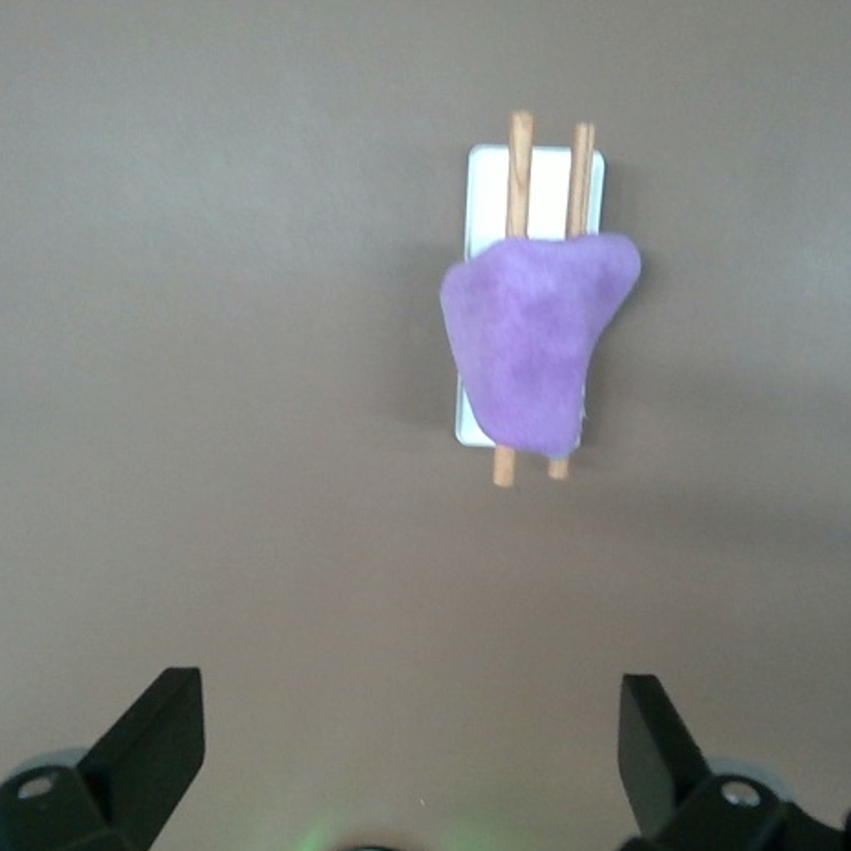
With respect to the gripper, is the purple fabric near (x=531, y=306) located on the left or on the right? right
What's the remaining forward stroke to the purple fabric, in cm? 30.2 centimetres
Gripper-frame vertical error to the purple fabric, in cm? 12.6 centimetres up
